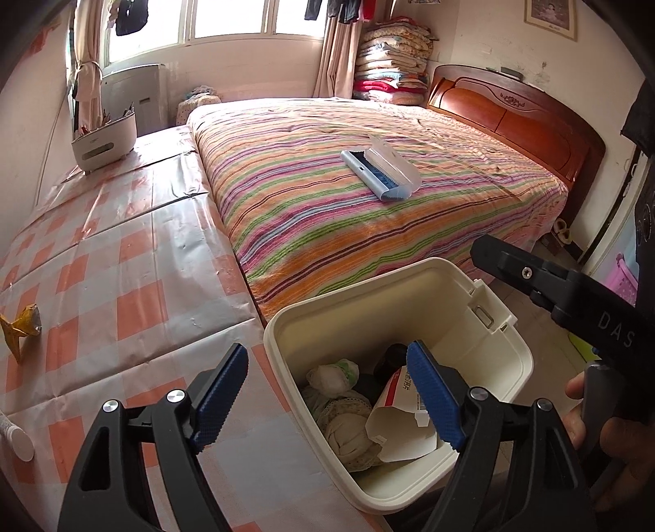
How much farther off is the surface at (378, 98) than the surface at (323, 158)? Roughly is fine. It's 152 centimeters farther away.
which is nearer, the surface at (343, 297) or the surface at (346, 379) Looks like the surface at (343, 297).
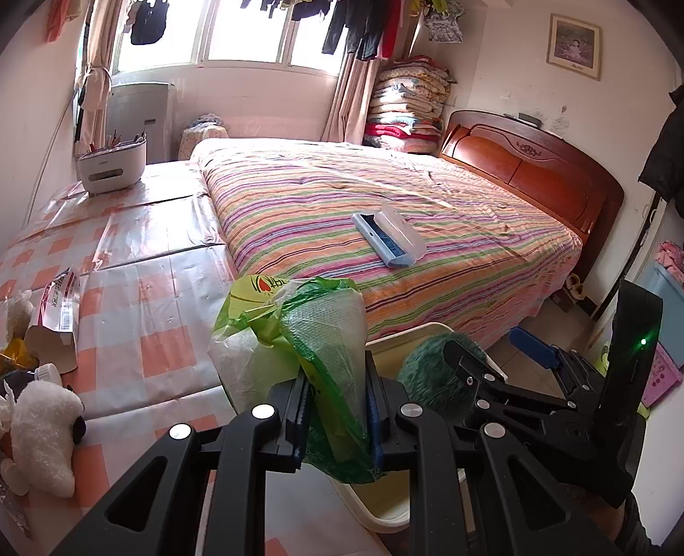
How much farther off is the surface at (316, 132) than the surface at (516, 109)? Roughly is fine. It's 101 centimeters farther away.
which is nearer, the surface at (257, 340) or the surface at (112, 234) Looks like the surface at (257, 340).
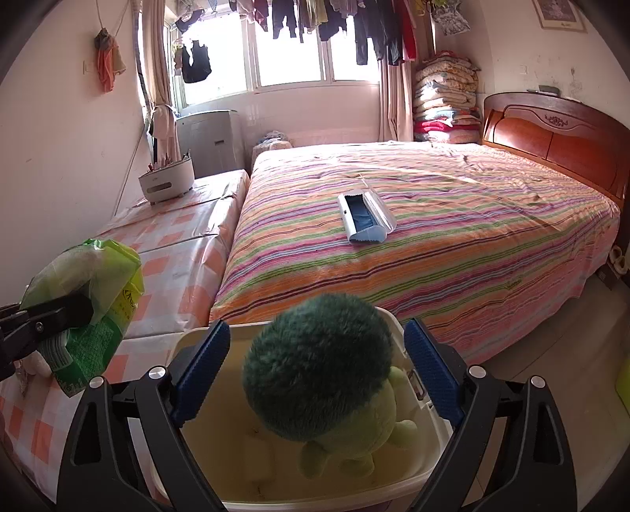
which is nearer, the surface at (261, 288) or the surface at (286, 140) Looks like the surface at (261, 288).
